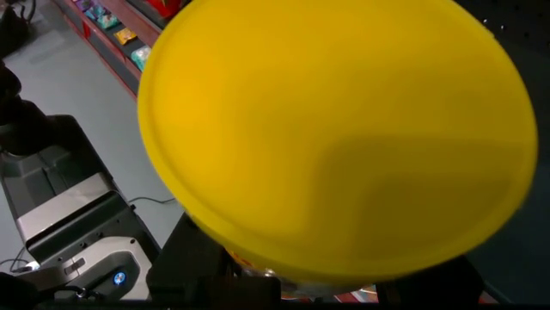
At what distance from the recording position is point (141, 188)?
133.7 cm

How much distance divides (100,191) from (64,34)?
217.2 centimetres

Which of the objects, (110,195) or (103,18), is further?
(103,18)

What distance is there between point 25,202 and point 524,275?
64.5 cm

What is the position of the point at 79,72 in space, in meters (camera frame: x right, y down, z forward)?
(-1.228, -0.537, 1.790)

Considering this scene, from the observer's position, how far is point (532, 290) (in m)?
0.201

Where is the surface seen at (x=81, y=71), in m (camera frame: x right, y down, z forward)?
(-1.223, -0.550, 1.798)

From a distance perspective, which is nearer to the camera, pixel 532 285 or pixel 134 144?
pixel 532 285

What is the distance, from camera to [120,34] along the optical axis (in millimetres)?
1177

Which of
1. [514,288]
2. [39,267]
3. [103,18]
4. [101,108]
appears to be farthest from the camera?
[101,108]

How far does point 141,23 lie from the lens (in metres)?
0.480

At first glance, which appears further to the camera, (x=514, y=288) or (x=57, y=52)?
(x=57, y=52)

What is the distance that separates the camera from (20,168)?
49.8cm

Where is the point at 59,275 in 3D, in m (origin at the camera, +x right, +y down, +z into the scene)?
(-0.301, 0.168, 0.400)

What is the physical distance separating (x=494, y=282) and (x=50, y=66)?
7.886 ft

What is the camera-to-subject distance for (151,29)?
457 mm

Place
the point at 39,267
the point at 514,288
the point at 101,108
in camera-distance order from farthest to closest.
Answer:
the point at 101,108 → the point at 39,267 → the point at 514,288

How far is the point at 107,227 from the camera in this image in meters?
0.456

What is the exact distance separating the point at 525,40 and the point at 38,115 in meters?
0.747

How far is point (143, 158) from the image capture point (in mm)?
1424

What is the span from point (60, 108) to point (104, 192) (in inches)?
61.30

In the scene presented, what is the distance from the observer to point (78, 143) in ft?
1.759

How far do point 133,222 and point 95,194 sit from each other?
82 mm
